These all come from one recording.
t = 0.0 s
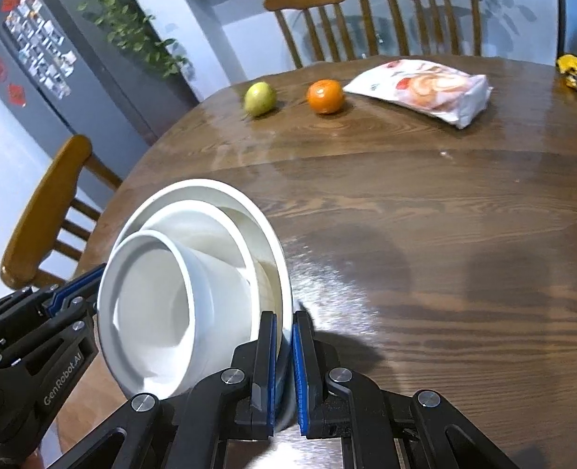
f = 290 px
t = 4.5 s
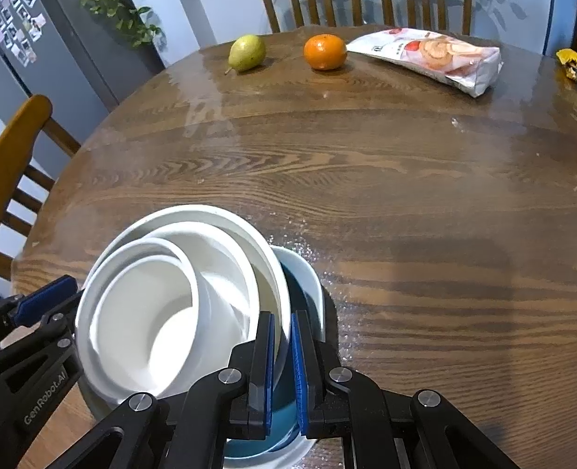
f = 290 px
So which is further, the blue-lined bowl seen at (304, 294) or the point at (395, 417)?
blue-lined bowl seen at (304, 294)
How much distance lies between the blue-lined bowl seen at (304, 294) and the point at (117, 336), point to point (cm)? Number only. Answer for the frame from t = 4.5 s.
11.6
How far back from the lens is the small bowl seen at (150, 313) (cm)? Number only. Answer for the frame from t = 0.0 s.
15.3
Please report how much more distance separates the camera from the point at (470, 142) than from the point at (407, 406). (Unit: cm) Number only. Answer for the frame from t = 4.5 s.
18.1
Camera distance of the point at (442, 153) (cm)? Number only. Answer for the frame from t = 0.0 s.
32.1
